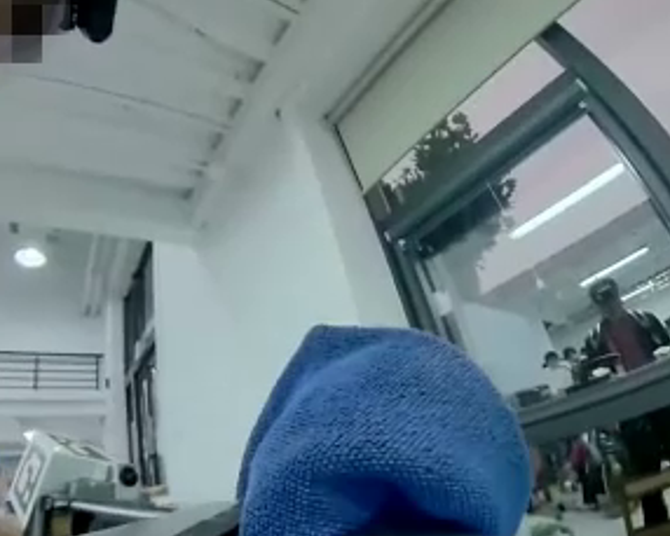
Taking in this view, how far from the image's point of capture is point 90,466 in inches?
8.24

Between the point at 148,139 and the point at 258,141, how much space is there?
2.278 ft

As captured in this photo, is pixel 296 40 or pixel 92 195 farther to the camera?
pixel 92 195

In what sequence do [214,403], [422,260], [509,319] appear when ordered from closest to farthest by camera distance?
[509,319] < [422,260] < [214,403]

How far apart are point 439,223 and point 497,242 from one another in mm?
231

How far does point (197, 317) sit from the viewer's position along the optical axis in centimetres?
225.8

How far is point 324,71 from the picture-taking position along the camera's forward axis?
5.072 feet

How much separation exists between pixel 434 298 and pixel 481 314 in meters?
0.19

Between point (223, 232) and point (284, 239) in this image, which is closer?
point (284, 239)

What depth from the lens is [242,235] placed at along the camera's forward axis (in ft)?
6.15

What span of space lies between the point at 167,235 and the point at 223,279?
633 mm

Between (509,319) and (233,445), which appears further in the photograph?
(233,445)

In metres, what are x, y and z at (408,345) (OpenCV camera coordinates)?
(0.020, 0.020, 0.092)

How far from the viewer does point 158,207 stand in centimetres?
222.1

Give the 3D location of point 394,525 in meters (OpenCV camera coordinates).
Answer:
(0.016, 0.061, 0.072)

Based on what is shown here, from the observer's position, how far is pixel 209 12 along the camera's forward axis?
145.4cm

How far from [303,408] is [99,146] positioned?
234.6cm

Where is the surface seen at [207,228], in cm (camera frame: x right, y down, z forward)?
(-84.8, -28.5, 230.0)

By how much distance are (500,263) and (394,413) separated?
1.21 meters

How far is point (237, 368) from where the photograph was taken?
1716 mm

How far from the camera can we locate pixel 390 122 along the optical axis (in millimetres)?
1496

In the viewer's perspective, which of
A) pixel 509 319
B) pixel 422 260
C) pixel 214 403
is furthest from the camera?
pixel 214 403

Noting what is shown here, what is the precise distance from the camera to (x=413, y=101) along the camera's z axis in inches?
55.73
